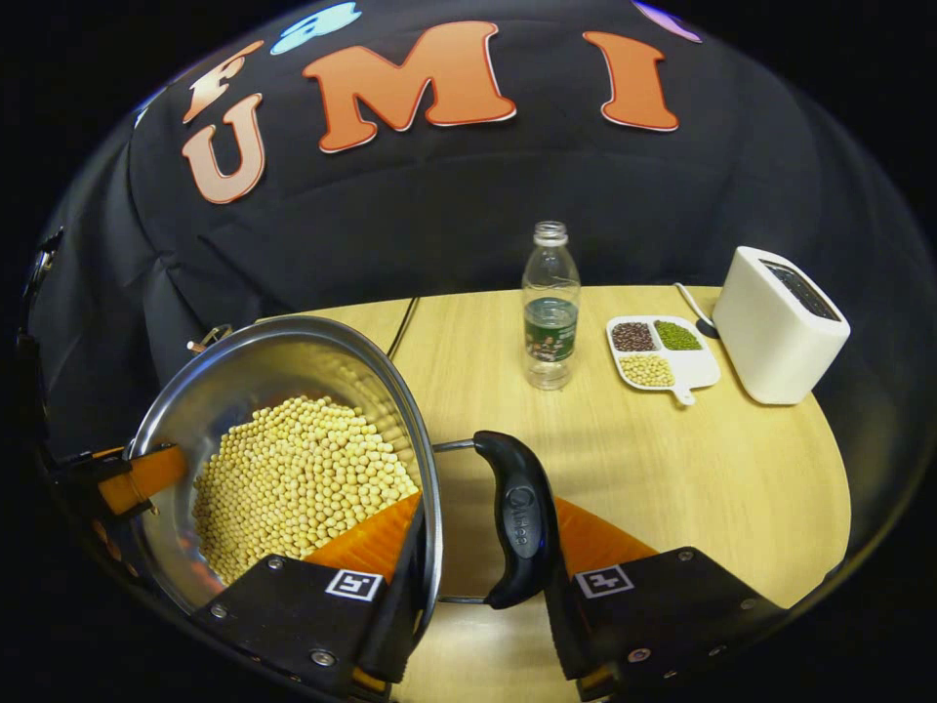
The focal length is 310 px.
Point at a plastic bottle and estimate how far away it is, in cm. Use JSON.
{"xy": [552, 281], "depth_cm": 29.1}
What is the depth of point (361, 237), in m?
0.574
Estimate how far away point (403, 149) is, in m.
0.428
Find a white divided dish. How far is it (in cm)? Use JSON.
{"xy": [695, 369], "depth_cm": 36.6}
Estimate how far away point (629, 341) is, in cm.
43.3
